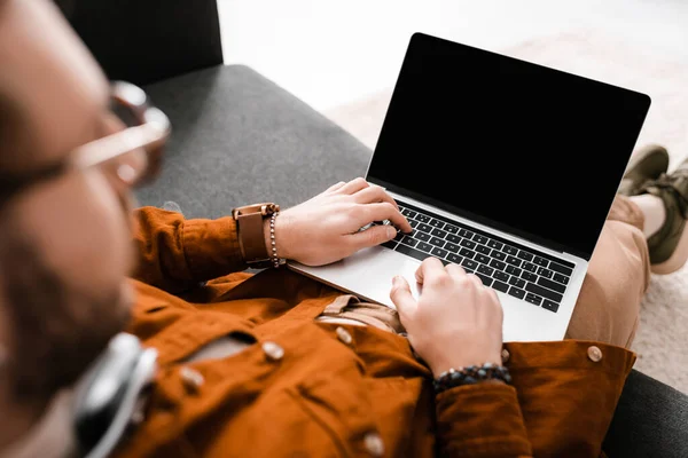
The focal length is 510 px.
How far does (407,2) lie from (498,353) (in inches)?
93.3

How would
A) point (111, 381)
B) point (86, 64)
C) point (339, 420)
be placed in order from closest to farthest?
point (86, 64) → point (111, 381) → point (339, 420)

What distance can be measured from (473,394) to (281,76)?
183 cm

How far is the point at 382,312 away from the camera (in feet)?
2.29

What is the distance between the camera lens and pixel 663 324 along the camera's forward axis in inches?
48.5

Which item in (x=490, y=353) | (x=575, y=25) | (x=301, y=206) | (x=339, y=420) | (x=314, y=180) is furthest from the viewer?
(x=575, y=25)

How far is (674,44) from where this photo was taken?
89.8 inches

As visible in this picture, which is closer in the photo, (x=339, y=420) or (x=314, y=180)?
(x=339, y=420)

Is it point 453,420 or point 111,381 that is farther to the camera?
point 453,420

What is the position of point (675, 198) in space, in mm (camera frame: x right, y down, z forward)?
(769, -70, 1180)

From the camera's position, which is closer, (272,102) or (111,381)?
(111,381)

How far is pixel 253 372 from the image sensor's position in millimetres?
482

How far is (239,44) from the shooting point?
2275 mm

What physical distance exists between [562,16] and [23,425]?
2689mm

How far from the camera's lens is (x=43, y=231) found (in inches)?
9.1

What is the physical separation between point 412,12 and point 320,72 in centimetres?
70

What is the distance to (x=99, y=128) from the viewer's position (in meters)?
0.25

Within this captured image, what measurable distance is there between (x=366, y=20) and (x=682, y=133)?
1425 millimetres

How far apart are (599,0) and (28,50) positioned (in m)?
2.98

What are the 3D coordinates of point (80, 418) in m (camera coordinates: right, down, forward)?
(-0.18, 0.13, 0.36)

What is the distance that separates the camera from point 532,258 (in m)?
0.79

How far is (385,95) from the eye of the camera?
1.95 meters

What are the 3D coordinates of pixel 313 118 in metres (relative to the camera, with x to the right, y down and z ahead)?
(-0.07, -0.25, 1.17)
